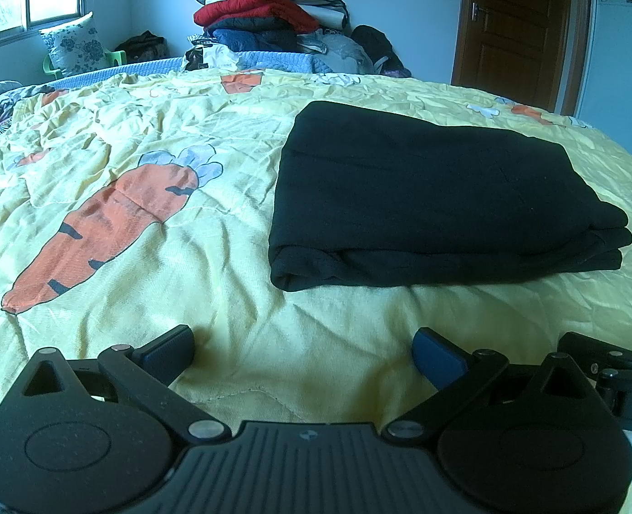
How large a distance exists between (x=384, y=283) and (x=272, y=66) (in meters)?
0.982

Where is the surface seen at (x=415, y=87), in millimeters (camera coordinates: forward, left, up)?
(598, -202, 338)

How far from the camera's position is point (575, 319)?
0.156 meters

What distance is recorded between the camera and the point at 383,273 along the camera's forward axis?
6.79 inches

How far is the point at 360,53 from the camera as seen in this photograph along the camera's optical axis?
1.810m

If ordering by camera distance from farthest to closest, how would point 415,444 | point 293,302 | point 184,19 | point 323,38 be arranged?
point 184,19 → point 323,38 → point 293,302 → point 415,444

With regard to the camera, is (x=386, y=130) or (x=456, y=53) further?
(x=456, y=53)

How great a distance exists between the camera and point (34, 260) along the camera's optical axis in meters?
0.177

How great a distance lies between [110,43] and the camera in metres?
1.938

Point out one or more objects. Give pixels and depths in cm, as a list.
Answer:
- black pants [430,196]: 21.1 cm
- brown door [517,14]: 167.5 cm
- green chair [48,65]: 140.5 cm
- yellow carrot-print quilt [152,228]: 20.8 cm

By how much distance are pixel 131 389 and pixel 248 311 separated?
0.299ft

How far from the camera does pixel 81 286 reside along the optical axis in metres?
0.165

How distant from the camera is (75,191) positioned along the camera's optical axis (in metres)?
0.253

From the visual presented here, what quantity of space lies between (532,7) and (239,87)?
256.1 cm

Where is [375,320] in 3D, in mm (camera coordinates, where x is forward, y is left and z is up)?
(159, -29, -30)

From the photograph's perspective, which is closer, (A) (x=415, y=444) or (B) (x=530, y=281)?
(A) (x=415, y=444)

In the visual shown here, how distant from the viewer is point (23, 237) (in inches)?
7.65

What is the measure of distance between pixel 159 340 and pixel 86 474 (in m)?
0.076
